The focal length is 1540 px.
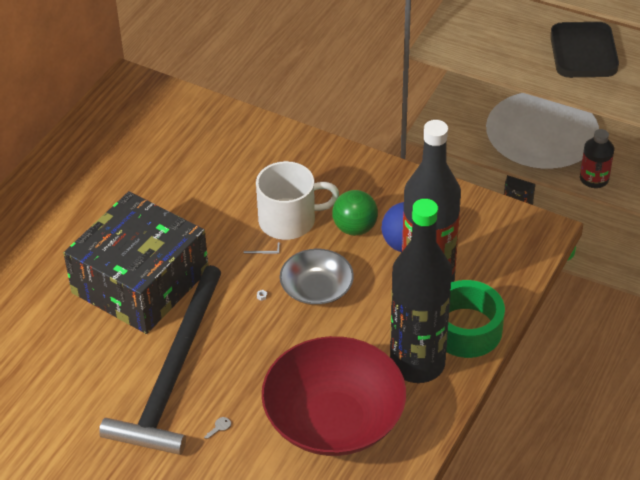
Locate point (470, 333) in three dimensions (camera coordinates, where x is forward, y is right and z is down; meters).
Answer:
(2.067, 0.202, 0.126)

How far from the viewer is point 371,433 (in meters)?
2.003

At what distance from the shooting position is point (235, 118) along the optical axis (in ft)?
7.984

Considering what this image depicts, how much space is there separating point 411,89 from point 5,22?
1.779 m

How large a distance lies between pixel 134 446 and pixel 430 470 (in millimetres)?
386

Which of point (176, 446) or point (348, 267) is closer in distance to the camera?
point (176, 446)

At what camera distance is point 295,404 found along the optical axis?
6.700 ft

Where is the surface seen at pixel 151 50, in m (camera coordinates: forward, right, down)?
(3.968, -0.434, -0.488)

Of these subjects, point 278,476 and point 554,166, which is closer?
point 278,476

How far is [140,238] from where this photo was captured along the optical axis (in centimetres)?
214.1

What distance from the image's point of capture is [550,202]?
356.3cm

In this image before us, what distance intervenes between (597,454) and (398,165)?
3.341ft

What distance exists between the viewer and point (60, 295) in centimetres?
218.8

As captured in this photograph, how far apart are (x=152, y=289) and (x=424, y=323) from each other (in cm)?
38.3

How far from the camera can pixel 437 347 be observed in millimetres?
2027

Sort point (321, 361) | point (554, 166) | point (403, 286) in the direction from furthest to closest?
point (554, 166) > point (321, 361) > point (403, 286)

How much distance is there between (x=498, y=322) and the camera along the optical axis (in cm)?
207.9
